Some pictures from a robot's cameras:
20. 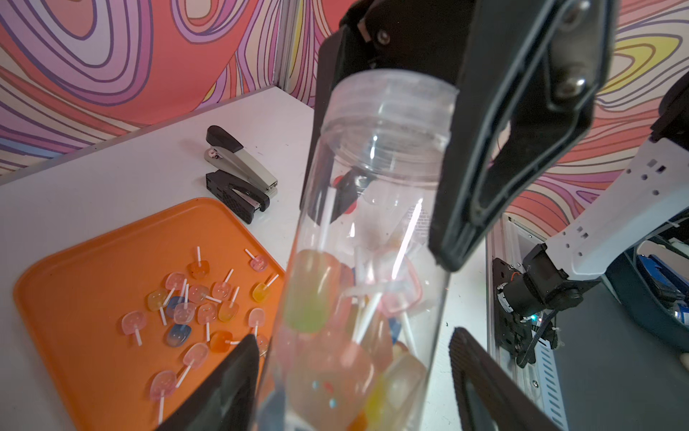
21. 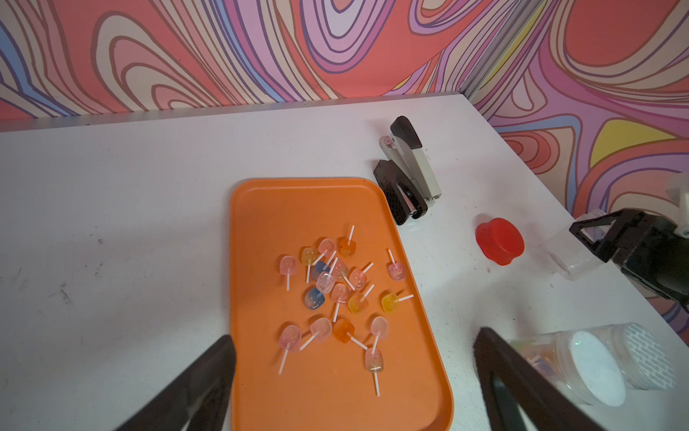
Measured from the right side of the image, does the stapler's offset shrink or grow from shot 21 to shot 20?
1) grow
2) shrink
1
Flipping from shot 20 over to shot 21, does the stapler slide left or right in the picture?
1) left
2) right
2
